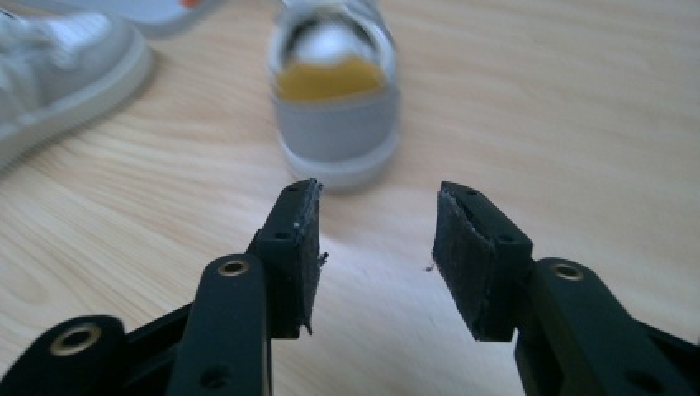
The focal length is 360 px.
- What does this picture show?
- A black two-fingered gripper is open over a light wood-grain surface, with grey shoes in front of it.
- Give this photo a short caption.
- Open gripper facing a grey sneaker
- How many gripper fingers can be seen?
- Two gripper fingers can be seen.
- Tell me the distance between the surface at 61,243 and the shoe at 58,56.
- Approximately 10.2 cm
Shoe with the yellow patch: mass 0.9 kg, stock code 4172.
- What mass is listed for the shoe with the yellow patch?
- Its listed mass is 0.9 kg.
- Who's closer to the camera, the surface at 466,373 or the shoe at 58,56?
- The surface at 466,373
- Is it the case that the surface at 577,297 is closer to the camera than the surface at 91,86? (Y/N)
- Y
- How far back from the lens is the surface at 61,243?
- Approximately 17.1 cm
